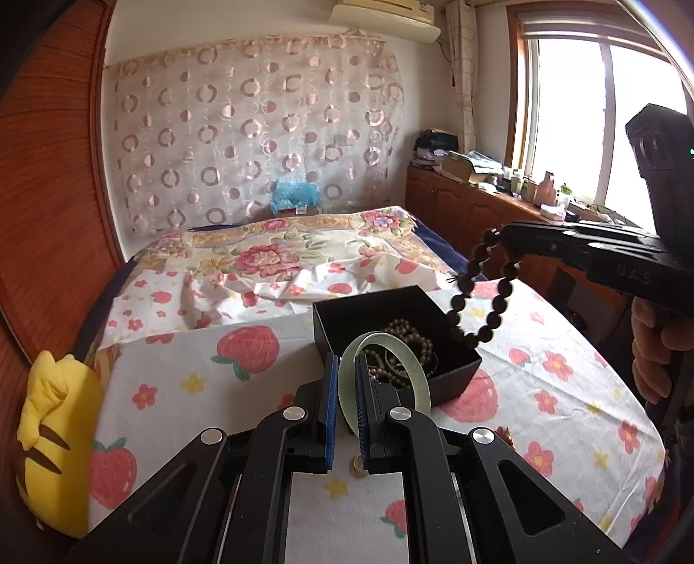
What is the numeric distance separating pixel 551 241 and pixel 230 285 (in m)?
0.875

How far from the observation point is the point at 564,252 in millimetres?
115

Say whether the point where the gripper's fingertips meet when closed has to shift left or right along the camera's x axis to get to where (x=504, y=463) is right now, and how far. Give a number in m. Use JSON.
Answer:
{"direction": "right", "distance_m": 0.044}

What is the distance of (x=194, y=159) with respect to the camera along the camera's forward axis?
1.513 m

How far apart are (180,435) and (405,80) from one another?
97.20 inches

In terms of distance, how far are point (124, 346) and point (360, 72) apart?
2.191 m

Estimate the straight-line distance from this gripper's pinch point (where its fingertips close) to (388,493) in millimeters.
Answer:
134

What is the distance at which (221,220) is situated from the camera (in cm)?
184.8

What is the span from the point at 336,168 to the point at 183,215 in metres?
1.248

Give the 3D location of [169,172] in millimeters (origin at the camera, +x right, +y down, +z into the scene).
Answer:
(-1294, -895, 1486)

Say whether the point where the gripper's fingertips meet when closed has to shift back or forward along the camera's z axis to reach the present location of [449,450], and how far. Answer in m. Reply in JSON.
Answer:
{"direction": "back", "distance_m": 0.064}

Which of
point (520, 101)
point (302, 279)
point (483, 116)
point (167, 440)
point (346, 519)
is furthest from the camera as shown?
point (483, 116)

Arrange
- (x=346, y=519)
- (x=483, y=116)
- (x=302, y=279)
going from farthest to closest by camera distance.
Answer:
1. (x=483, y=116)
2. (x=302, y=279)
3. (x=346, y=519)

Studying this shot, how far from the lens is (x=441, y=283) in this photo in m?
0.742

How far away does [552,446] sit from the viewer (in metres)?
0.182

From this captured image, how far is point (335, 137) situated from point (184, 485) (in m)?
2.142

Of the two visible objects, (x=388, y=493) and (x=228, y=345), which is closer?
(x=388, y=493)

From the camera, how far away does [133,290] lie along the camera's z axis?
71.7 cm

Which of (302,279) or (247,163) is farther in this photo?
(247,163)

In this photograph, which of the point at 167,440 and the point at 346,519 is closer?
the point at 346,519

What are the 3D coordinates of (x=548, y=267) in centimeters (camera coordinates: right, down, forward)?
(104.1, -14.4, 108.8)

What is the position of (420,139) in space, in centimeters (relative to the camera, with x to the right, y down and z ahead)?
(62.3, -132.1, 192.8)

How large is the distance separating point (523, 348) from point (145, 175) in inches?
89.20

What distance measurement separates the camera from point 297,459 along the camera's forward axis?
6.5 centimetres

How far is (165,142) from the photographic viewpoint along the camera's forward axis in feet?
4.414

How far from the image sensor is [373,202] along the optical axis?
2.118m

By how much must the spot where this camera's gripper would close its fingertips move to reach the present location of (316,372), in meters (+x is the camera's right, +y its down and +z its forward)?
(-0.031, 0.046, 0.142)
